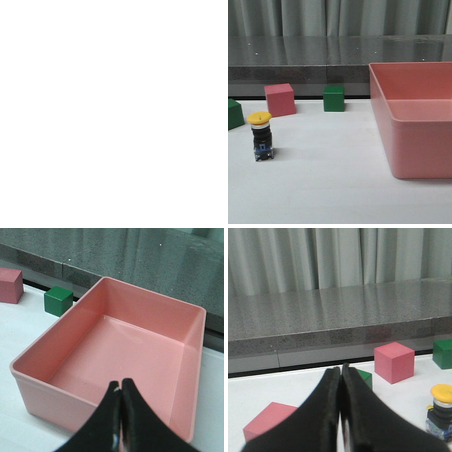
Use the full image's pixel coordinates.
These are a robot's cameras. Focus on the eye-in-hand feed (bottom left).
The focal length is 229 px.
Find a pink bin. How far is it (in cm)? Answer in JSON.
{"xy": [46, 397], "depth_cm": 29.9}
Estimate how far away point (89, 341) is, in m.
0.494
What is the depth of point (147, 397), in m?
0.412
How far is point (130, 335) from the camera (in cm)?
53.7
